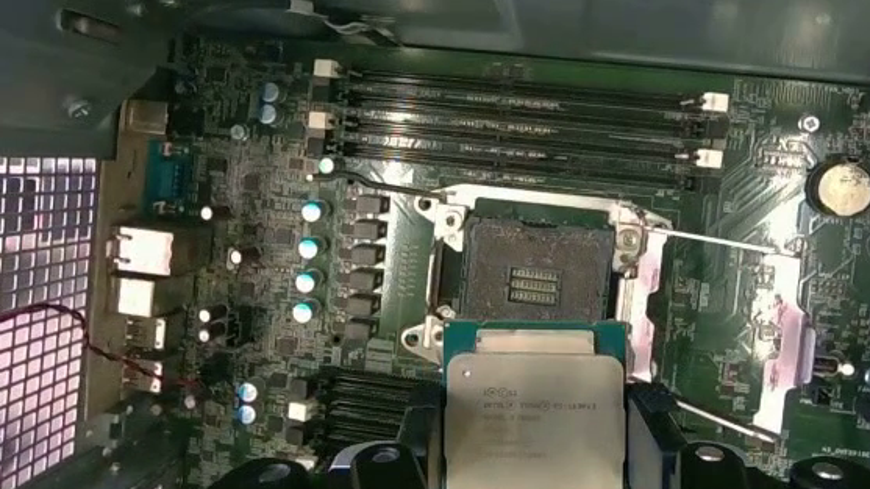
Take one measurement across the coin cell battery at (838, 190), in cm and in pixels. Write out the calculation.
Physical size ~ 2.2 cm
Edge pixels: (835, 215), (844, 157)
Size in the image = sqrt((844 - 835)**2 + (215 - 157)**2) = 59 px
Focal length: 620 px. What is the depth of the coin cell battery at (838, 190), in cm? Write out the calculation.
Distance = focal length * physical size / size in the image = 620 * 2.2 / 59 = 23.1 cm
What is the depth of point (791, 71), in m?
0.232
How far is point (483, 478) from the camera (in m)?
0.149
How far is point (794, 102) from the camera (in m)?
0.240
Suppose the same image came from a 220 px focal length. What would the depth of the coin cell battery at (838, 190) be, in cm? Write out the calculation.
Distance = focal length * physical size / size in the image = 220 * 2.2 / 59 = 8.2 cm
